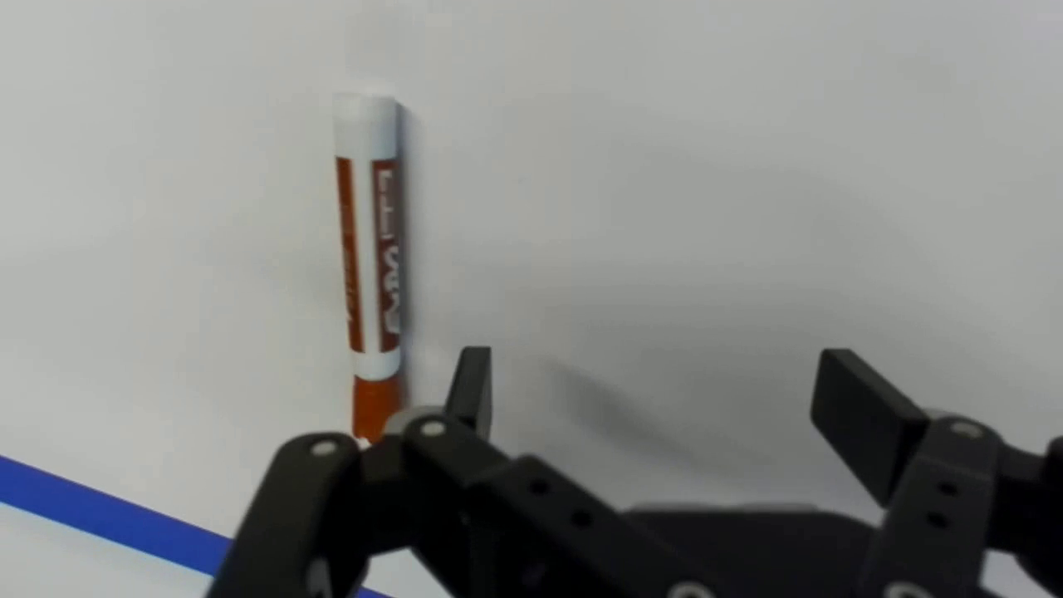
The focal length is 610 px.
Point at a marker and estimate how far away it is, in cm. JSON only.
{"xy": [363, 113], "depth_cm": 18.8}
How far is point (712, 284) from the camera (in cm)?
21.5
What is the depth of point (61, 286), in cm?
21.3
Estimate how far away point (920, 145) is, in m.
0.20
